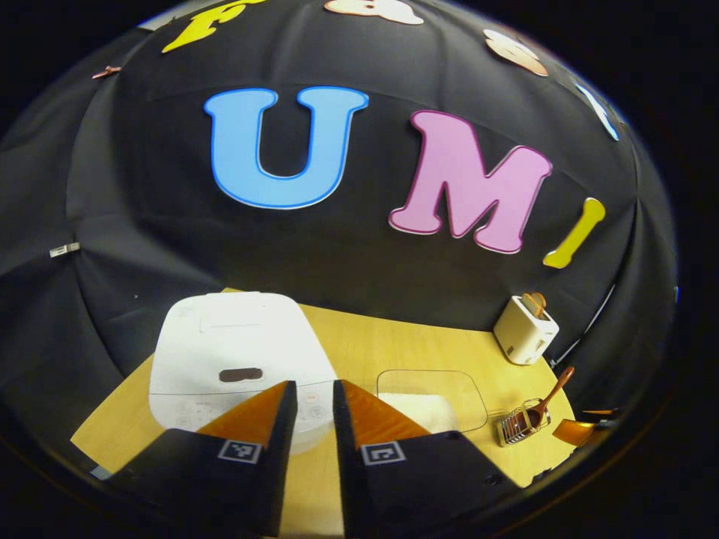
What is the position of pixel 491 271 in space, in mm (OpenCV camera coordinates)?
(354, 2, 571)

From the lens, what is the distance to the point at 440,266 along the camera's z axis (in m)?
0.57

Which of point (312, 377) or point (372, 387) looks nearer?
point (312, 377)

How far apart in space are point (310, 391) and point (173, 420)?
15.8cm

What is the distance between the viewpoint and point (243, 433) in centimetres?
6.5

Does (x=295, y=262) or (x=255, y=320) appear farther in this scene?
(x=295, y=262)

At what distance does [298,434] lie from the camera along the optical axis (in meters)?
0.18

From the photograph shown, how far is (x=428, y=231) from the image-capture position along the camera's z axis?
1.670 ft

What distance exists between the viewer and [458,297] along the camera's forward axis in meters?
0.63

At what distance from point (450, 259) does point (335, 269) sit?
28.2 cm

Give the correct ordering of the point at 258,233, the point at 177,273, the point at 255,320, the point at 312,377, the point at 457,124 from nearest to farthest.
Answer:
the point at 312,377 < the point at 255,320 < the point at 457,124 < the point at 258,233 < the point at 177,273

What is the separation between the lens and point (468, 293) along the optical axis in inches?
24.62

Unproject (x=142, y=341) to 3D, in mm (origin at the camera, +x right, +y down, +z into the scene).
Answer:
(-714, 275, 523)

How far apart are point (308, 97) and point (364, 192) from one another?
250mm

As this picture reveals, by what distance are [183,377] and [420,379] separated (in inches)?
16.86

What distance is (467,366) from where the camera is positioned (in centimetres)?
58.3

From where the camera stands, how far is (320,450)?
0.959 feet
